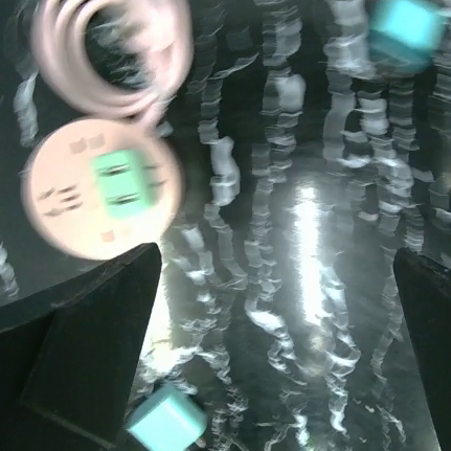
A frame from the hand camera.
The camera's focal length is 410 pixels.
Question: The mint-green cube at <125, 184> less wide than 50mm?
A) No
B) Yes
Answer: B)

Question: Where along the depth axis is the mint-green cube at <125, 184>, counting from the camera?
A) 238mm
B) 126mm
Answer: A)

